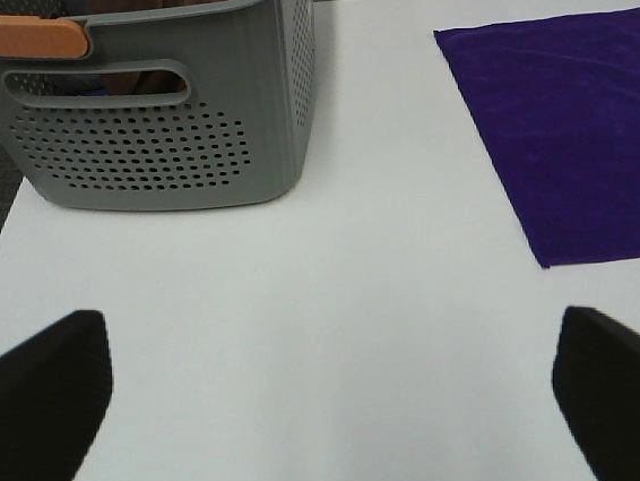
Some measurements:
I need to move sideways to line up with the grey basket at (166,103), and the move is 106 mm left.
Measured along the approach axis, the fingertips are short of the grey basket at (166,103) by 269 mm.
